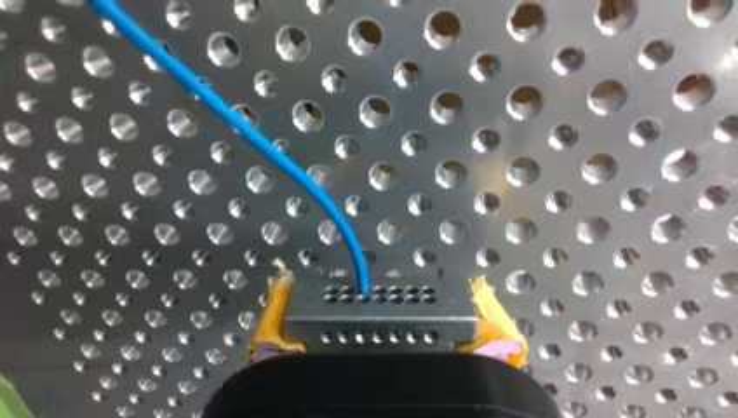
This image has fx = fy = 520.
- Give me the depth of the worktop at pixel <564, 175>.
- 0.148 m, roughly.
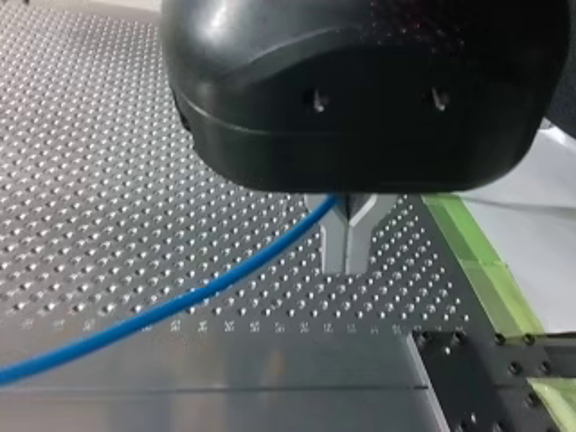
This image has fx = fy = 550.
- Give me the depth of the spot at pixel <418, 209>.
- 0.602 m, roughly.
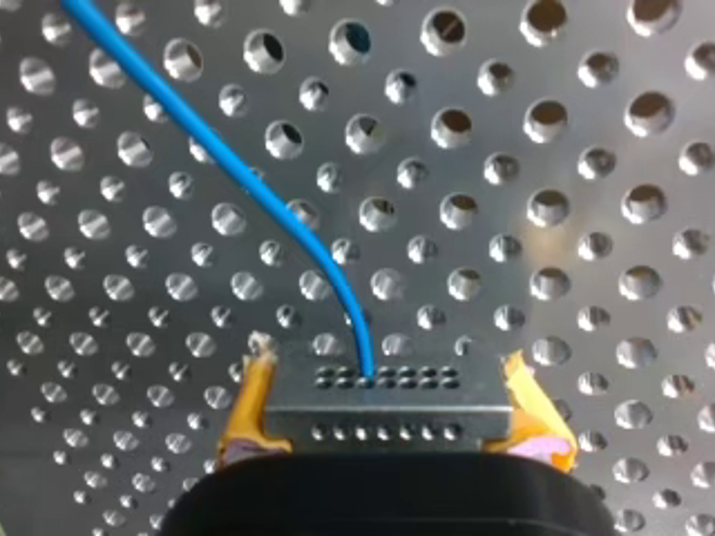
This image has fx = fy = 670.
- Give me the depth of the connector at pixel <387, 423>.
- 0.119 m, roughly.
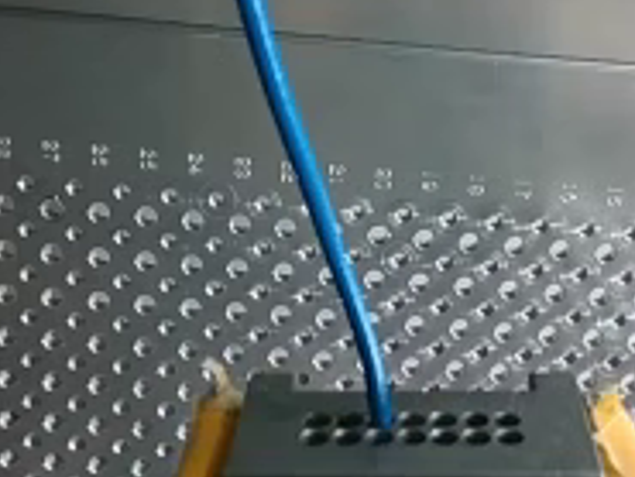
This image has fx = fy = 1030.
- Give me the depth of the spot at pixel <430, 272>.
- 0.449 m, roughly.
